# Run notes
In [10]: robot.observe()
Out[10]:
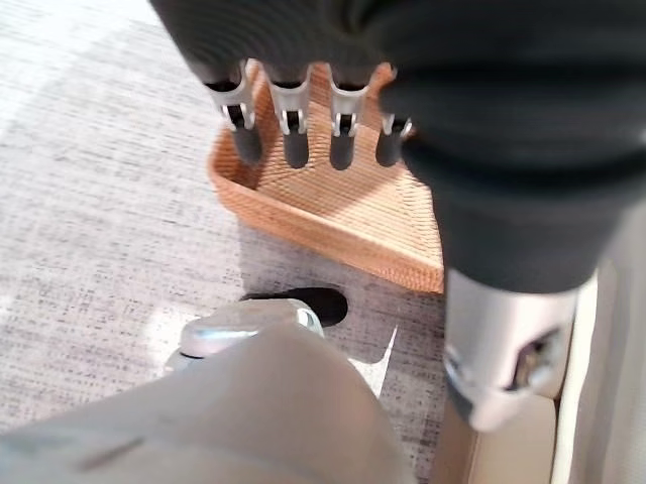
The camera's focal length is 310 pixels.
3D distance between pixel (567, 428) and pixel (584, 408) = 2.8 centimetres.
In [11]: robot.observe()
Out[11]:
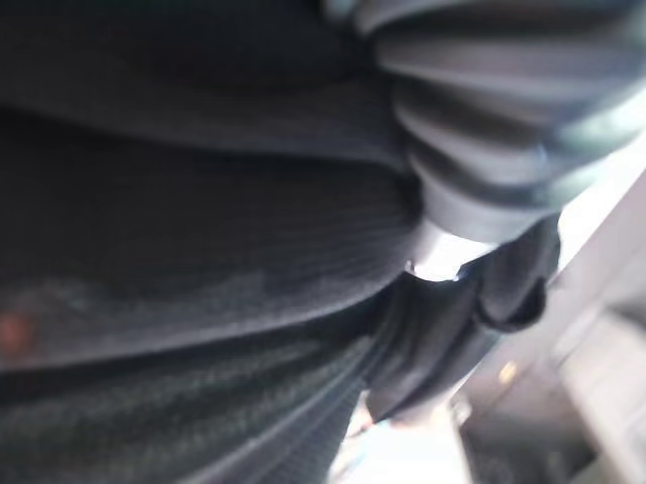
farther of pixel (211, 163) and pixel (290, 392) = Pixel (290, 392).
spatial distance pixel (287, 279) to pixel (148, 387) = 4.4 centimetres.
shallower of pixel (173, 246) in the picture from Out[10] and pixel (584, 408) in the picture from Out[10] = Pixel (584, 408) in the picture from Out[10].
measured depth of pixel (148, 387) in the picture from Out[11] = 7.6 centimetres.
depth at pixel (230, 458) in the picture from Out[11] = 8.1 centimetres.
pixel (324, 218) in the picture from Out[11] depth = 7.4 centimetres.
